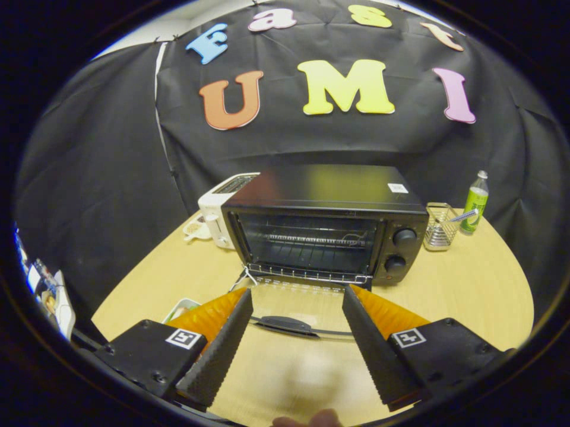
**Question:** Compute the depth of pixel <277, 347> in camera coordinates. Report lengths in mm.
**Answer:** Close to 230 millimeters.

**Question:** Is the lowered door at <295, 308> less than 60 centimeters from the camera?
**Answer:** Yes

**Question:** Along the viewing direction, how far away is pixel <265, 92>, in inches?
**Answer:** It's 24.8 inches away.

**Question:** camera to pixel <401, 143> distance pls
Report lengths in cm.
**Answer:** 56.9 centimeters from the camera.

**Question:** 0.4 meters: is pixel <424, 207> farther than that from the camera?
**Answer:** No

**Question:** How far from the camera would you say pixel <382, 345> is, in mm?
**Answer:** Depth: 60 millimeters.

